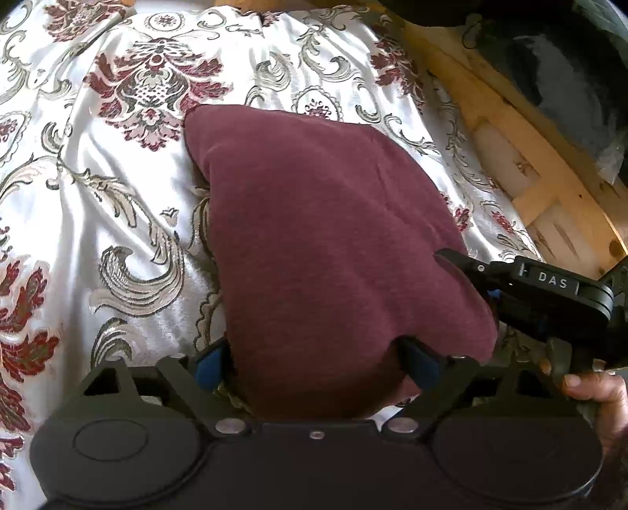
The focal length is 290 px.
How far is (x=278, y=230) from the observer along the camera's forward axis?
0.151m

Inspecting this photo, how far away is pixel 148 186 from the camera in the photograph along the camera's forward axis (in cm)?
17.8

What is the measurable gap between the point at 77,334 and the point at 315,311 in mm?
125

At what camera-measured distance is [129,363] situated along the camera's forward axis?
12.3 centimetres

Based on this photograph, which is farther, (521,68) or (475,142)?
(475,142)

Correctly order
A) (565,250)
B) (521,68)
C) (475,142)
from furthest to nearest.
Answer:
1. (475,142)
2. (565,250)
3. (521,68)

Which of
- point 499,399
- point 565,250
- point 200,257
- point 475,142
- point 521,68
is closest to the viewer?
point 499,399

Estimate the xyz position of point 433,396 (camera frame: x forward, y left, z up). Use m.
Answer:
(0.071, -0.032, -0.034)

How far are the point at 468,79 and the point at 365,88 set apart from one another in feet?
0.782

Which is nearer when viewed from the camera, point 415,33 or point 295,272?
point 295,272

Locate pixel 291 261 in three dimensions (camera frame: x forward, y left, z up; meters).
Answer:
(0.146, 0.013, 0.005)

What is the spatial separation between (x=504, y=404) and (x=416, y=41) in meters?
0.665

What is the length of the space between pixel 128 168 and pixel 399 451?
0.229 metres

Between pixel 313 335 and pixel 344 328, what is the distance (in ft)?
0.050

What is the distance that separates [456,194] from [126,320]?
0.315 meters

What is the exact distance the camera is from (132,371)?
7.9 cm

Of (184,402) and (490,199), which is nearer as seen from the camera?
(184,402)

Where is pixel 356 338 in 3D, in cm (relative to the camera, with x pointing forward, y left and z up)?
(13.8, -1.9, -3.2)

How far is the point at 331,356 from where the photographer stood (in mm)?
136

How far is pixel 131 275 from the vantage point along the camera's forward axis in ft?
0.465

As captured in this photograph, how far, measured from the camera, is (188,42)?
0.252 m

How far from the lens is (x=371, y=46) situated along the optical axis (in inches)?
13.31

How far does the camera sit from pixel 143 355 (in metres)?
0.129
